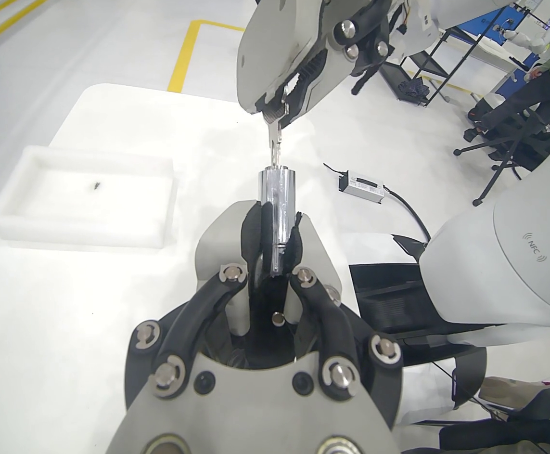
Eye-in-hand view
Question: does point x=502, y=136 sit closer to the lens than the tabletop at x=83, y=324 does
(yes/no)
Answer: No.

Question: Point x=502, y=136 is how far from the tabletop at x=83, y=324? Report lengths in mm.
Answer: 3264

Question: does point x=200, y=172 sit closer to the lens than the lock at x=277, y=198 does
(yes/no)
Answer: No.

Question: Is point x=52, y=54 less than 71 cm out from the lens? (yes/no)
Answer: No.

